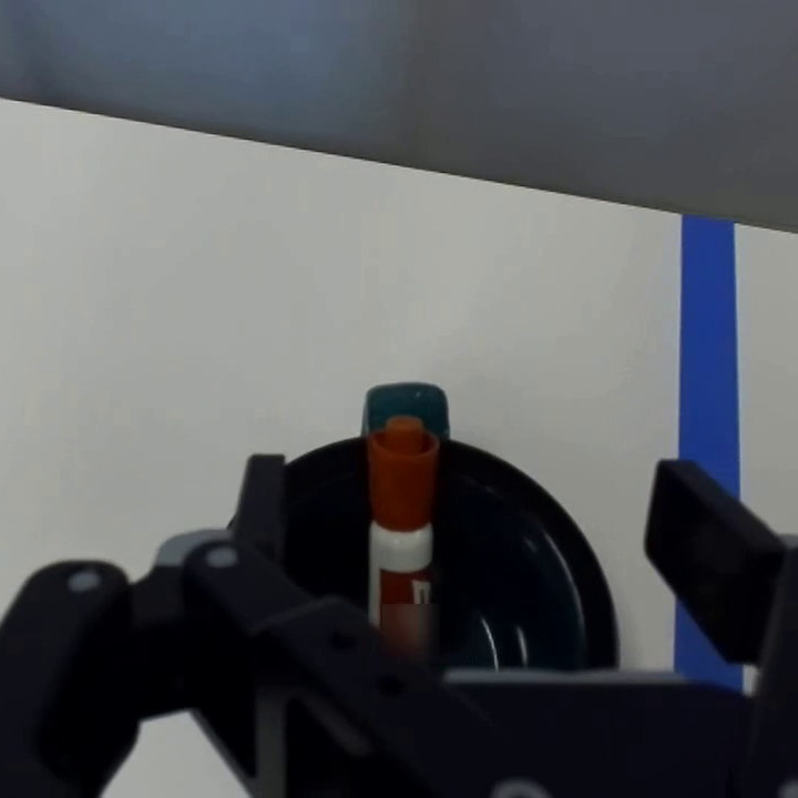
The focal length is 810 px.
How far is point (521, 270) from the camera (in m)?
0.360
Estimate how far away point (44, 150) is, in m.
0.389
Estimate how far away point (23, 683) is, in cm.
9.2
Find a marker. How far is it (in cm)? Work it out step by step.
Pixel: (403, 447)
Edge pixels: (370, 536), (432, 536)
Apparent size = 432 - 370 = 62 px
Real size ≈ 1.6 cm
Distance from the camera = focal length × real size / apparent size = 810 × 1.6 / 62 = 20.9 cm
